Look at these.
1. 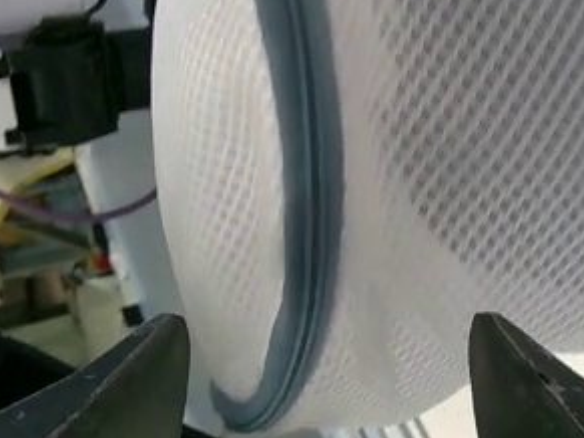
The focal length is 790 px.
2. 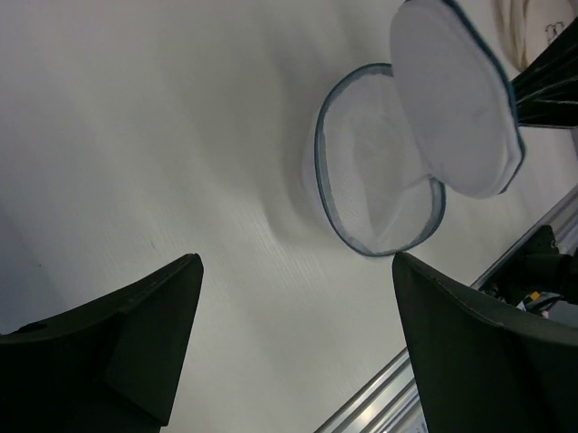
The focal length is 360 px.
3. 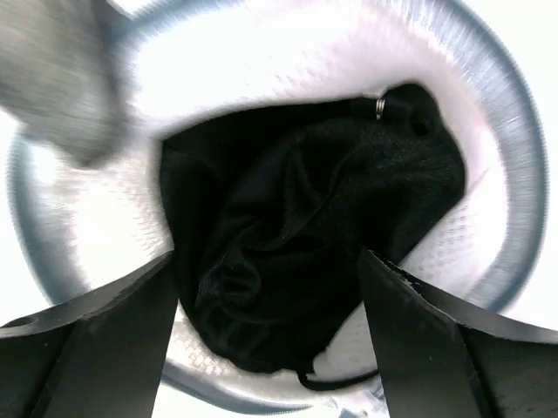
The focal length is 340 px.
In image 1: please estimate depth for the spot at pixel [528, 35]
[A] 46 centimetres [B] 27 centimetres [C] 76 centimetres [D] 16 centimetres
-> D
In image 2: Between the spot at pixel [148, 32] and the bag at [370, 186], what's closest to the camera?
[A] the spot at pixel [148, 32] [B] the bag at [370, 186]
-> A
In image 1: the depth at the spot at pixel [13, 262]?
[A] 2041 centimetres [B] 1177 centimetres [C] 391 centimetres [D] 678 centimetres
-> C
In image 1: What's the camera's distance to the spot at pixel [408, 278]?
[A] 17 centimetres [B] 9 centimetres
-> A
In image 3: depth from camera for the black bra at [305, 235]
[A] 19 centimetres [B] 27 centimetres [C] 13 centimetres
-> C
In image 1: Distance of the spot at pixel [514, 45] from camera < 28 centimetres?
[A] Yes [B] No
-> A
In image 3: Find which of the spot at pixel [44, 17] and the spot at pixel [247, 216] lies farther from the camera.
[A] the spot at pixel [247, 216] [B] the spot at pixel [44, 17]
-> A
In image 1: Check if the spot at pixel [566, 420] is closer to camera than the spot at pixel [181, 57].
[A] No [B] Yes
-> B
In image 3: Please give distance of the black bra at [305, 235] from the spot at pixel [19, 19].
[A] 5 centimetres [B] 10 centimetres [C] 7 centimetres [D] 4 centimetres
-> B
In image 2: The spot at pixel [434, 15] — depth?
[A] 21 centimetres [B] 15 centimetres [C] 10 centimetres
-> A
